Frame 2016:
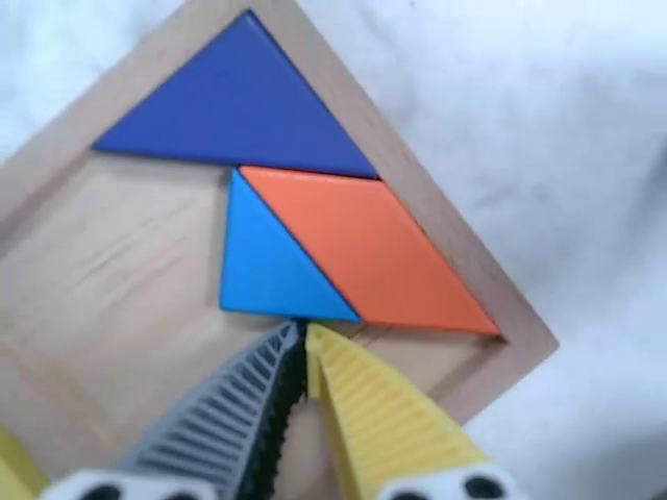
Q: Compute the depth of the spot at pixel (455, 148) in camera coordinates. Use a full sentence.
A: In this image, the depth of the spot at pixel (455, 148) is roughly 121 millimeters.
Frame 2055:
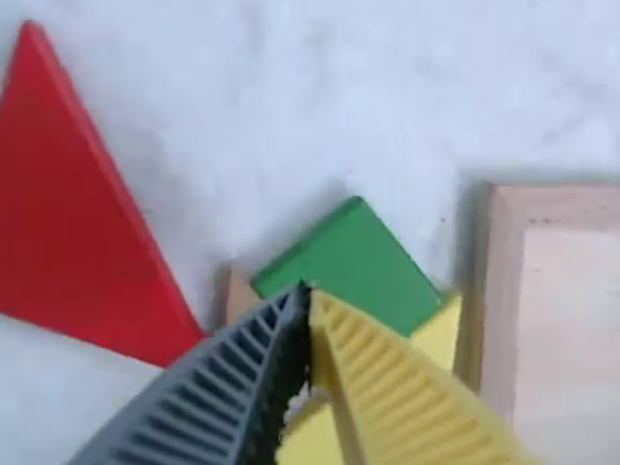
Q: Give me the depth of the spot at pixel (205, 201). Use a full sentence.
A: The spot at pixel (205, 201) appears at a camera distance of 157 millimeters.
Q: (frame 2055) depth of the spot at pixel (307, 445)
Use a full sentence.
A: Seen from the camera, the spot at pixel (307, 445) lies at a depth of 160 millimeters.
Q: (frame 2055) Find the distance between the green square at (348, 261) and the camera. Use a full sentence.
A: The camera sees the green square at (348, 261) at a depth of 152 millimeters.
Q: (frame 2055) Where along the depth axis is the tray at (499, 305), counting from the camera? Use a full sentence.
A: The picture puts the tray at (499, 305) at a depth of 156 millimeters.
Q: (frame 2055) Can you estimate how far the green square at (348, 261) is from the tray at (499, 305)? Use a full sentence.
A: A string stretched from the tray at (499, 305) to the green square at (348, 261) would measure 41 millimeters.
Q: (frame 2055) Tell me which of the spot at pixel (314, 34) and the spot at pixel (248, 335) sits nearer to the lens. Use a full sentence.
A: Checking the spot at pixel (314, 34) against the spot at pixel (248, 335), the one with less depth is the spot at pixel (248, 335).
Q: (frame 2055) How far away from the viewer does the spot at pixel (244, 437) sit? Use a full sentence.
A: The spot at pixel (244, 437) lies at roughly 89 millimeters from the camera.
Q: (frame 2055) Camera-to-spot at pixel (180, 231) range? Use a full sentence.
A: From where the picture was taken, the spot at pixel (180, 231) is about 158 millimeters away.
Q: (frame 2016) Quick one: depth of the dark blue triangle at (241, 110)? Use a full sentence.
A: The dark blue triangle at (241, 110) sits 108 millimeters from the camera.
